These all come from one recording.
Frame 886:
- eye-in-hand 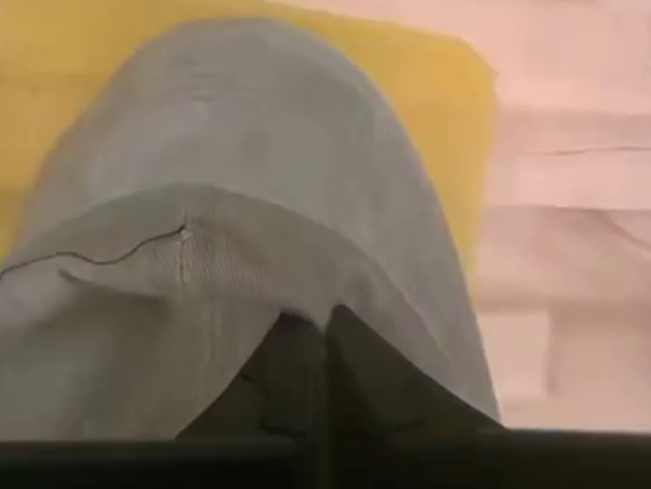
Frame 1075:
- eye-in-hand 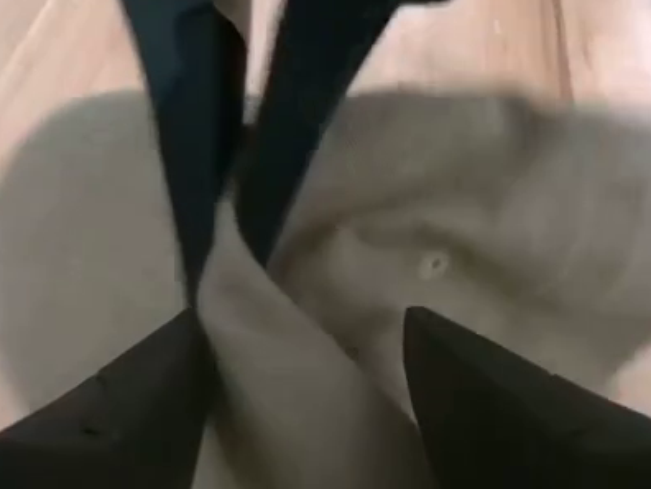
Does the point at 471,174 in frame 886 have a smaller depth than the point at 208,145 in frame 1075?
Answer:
No
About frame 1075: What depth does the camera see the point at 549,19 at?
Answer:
About 29.4 cm
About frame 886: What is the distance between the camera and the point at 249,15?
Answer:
About 22.1 cm
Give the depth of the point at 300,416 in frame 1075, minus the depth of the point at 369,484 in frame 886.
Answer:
2.4 cm
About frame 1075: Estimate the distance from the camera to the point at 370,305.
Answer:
About 18.6 cm
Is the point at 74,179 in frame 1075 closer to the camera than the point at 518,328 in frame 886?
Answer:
Yes
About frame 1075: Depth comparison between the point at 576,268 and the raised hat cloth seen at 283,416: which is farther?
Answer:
The point at 576,268
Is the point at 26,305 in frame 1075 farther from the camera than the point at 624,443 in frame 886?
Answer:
Yes
